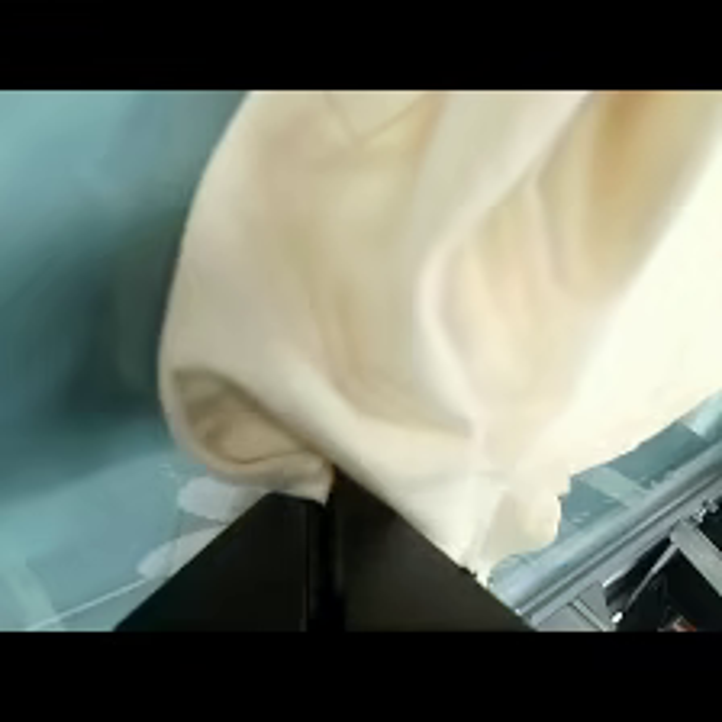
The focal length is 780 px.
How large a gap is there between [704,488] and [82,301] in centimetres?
58.4

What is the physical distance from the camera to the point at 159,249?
0.409 feet

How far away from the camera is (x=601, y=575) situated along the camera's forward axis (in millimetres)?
545

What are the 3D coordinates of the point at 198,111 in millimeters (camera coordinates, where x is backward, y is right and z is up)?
(-115, -20, 39)

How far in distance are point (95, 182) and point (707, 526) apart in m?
0.63

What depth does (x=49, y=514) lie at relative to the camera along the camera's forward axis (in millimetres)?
146

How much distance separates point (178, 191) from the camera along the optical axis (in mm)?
121

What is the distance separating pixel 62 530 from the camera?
5.94 inches

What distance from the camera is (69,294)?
0.12 meters

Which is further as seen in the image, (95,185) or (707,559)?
(707,559)

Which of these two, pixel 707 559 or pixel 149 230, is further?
pixel 707 559

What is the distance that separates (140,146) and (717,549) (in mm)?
610

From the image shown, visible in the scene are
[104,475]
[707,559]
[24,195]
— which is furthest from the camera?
[707,559]

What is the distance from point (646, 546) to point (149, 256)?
55.2 cm

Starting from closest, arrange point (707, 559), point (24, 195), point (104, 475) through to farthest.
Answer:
point (24, 195), point (104, 475), point (707, 559)

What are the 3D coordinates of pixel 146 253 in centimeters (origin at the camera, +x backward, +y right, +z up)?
(-12.3, -3.0, 1.9)

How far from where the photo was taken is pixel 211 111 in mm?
116

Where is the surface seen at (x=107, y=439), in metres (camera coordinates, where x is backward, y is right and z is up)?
(-0.143, -0.042, -0.012)

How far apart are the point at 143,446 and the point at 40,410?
2.5 centimetres

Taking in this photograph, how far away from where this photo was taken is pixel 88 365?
0.13 m

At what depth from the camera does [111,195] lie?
11.4cm
